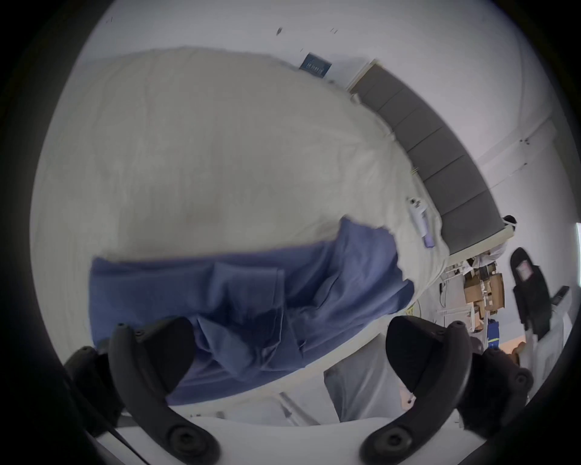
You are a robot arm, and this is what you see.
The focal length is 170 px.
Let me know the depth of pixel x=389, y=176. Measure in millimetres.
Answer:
Roughly 464 mm.
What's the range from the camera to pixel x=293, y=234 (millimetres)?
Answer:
229 mm, roughly.
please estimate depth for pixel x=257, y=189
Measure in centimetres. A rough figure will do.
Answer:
I'd say 23 cm.
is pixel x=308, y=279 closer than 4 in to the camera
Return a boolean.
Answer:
false
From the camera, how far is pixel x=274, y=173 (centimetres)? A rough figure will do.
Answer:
The depth is 25 cm.
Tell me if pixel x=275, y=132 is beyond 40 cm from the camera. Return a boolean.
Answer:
false
